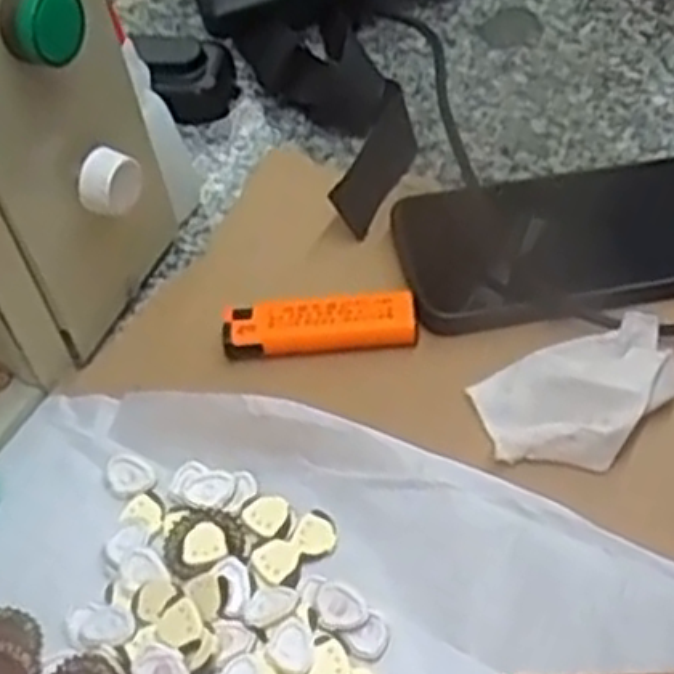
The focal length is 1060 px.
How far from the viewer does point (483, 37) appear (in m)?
0.595

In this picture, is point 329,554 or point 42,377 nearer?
point 329,554

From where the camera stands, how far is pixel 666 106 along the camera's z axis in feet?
1.769

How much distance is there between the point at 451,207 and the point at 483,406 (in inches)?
4.06

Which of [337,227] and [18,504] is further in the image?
[337,227]

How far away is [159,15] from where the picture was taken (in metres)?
0.642

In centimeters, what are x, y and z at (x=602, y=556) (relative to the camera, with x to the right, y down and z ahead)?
(9.2, 7.6, 36.2)

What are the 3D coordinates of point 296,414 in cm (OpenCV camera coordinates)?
(-1.5, 3.0, 40.0)

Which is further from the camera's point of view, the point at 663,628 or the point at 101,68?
the point at 101,68

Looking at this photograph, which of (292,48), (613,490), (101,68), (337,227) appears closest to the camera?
(613,490)

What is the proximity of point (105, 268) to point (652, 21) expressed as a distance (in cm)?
33.0

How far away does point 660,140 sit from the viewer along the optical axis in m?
0.525

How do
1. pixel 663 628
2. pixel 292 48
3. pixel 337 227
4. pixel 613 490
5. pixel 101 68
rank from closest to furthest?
pixel 663 628
pixel 613 490
pixel 101 68
pixel 337 227
pixel 292 48

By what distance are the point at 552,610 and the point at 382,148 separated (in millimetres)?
270

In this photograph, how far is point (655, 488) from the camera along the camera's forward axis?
38.5cm

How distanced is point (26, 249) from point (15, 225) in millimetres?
12

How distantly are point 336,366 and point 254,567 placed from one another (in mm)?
101

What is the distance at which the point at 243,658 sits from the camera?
1.144 feet

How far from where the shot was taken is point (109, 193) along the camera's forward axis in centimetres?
41.9

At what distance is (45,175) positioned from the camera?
1.352 ft

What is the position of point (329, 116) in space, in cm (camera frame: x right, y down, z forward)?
(-0.3, -11.2, 55.5)

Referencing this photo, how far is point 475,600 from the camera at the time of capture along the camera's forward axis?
0.359 metres

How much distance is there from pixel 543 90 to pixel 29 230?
0.282 metres
